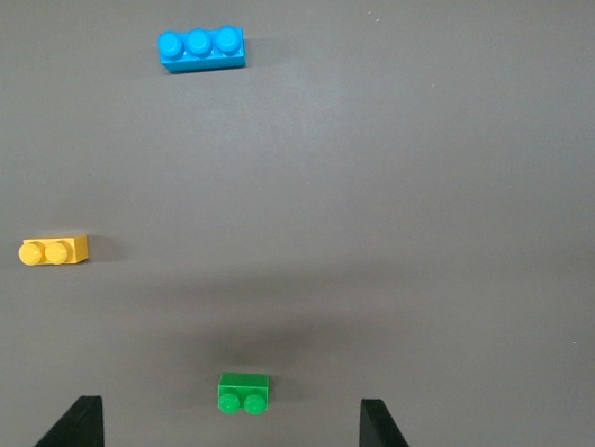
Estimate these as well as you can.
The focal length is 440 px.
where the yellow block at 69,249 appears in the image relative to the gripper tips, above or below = above
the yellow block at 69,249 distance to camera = 51.3 cm
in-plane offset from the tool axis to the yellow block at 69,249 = 21.7 cm left, 2.3 cm up
